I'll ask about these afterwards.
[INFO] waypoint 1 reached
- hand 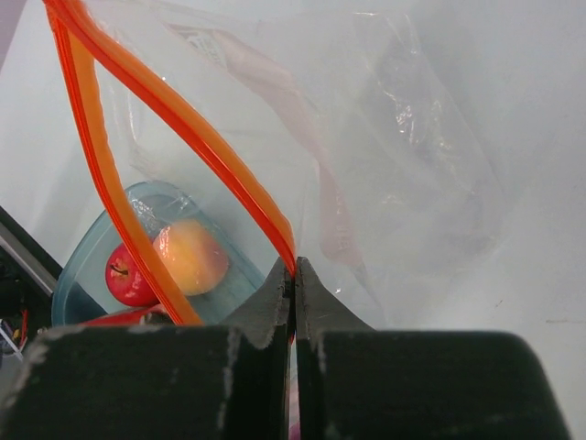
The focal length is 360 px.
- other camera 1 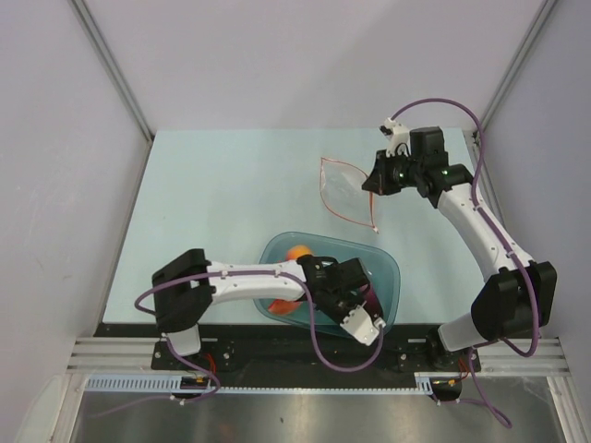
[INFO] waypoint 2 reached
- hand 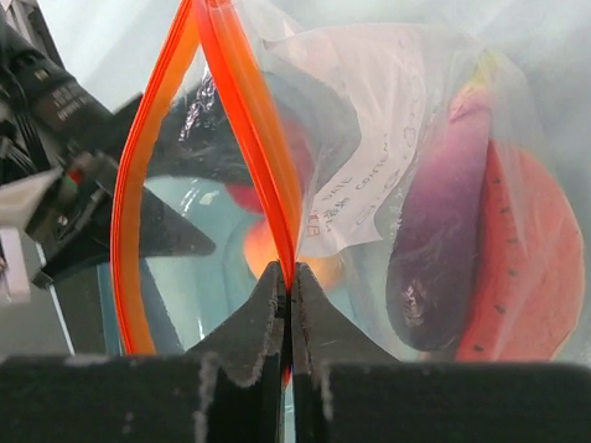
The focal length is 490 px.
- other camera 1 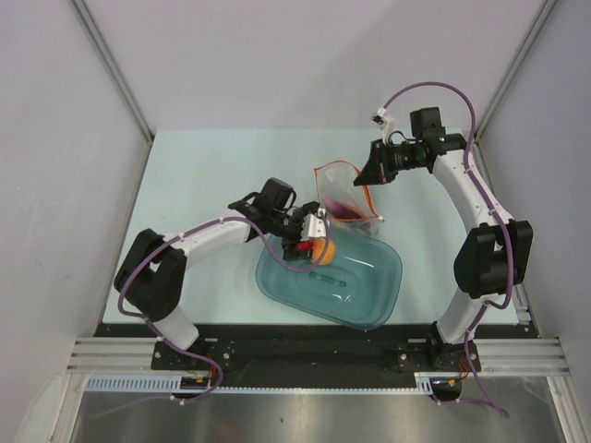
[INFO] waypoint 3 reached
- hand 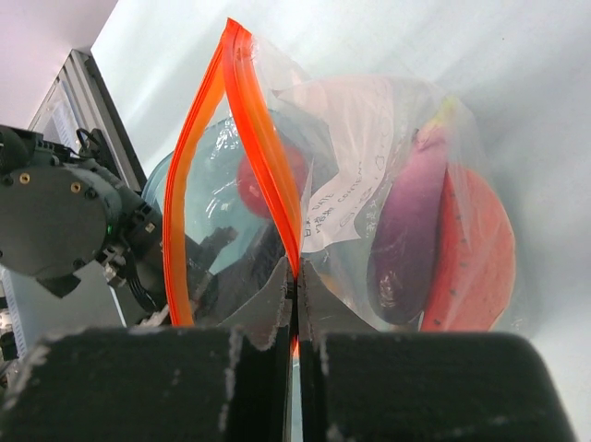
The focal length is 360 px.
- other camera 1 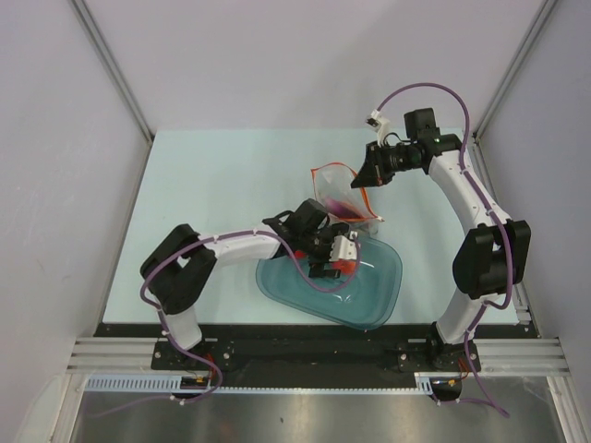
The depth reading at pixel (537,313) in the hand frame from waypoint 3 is twenty-eight centimetres.
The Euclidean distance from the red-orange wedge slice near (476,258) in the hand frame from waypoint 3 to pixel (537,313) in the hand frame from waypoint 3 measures nine centimetres.
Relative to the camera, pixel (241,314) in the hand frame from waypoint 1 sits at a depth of nine centimetres.
